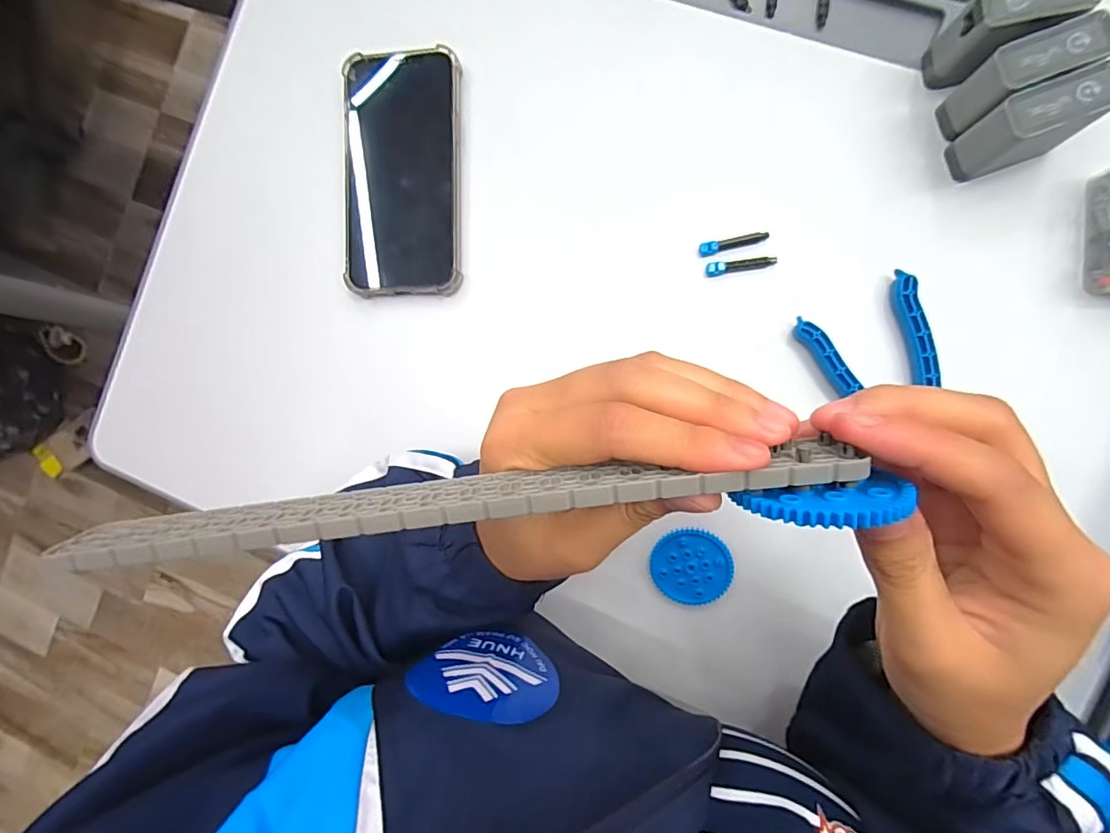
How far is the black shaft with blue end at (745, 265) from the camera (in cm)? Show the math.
Edge pixels: (704, 270), (776, 263)
Real size parallel to the image plane ≈ 4.6 cm
Size in the image = √((776 − 704)² + (270 − 263)²) = 72 px
Focal length ≈ 510 px
Distance = focal length × real size / size in the image = 510 × 4.6 / 72 = 32.6 cm
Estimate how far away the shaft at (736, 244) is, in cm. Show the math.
Edge pixels: (698, 251), (769, 233)
Real size parallel to the image plane ≈ 4.7 cm
Size in the image = √((769 − 698)² + (251 − 233)²) = 73 px
Distance = focal length × real size / size in the image = 510 × 4.7 / 73 = 32.8 cm
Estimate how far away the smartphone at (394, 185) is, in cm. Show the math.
Edge pixels: (402, 51), (400, 295)
Real size parallel to the image plane ≈ 16.4 cm
Size in the image = √((402 − 400)² + (295 − 51)²) = 244 px
Distance = focal length × real size / size in the image = 510 × 16.4 / 244 = 34.3 cm
